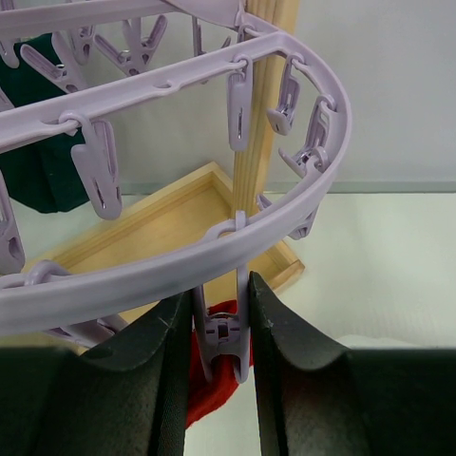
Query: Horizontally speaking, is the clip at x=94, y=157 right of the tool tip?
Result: no
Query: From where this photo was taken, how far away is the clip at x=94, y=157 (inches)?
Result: 7.1 in
